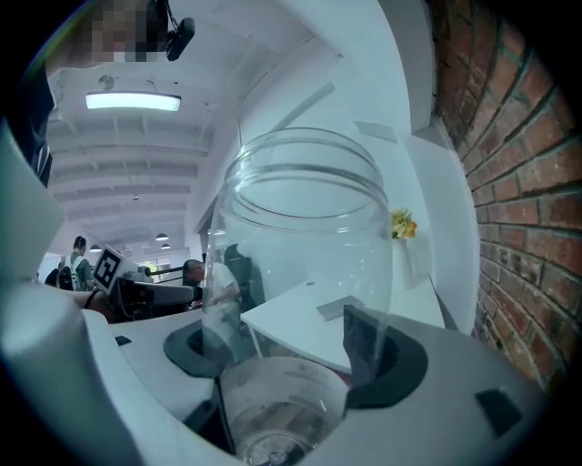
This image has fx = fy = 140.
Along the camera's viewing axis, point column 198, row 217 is 3.22 metres out.
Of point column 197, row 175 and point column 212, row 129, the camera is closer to point column 212, row 129.
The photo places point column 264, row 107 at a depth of 1.17 metres.
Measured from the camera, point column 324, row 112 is 0.82 metres away.
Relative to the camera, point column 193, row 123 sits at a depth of 1.78 metres.
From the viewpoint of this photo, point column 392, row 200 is 0.63 metres away.
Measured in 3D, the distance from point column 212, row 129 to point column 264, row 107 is 1.69 metres.
